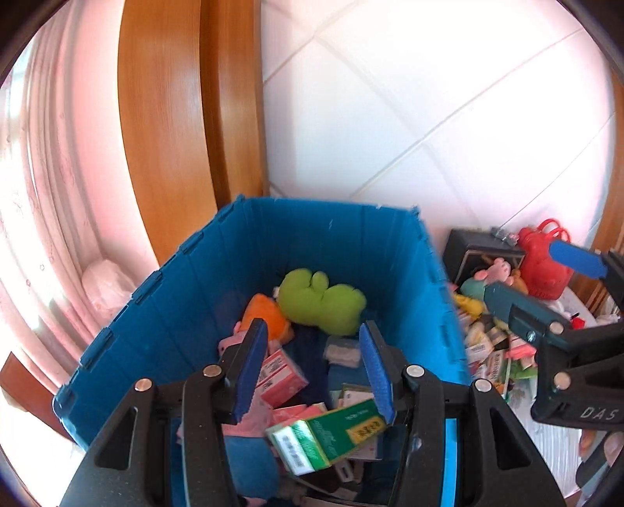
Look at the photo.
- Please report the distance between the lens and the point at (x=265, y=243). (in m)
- Roughly 0.581 m from the viewpoint.
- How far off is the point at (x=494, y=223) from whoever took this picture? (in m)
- Depth: 0.636 m.
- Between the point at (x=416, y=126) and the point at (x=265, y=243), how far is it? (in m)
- Just about 0.510 m.
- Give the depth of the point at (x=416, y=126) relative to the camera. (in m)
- 0.523 m.
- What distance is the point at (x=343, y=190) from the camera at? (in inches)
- The depth is 26.0 in.
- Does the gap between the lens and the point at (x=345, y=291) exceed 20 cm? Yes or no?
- yes
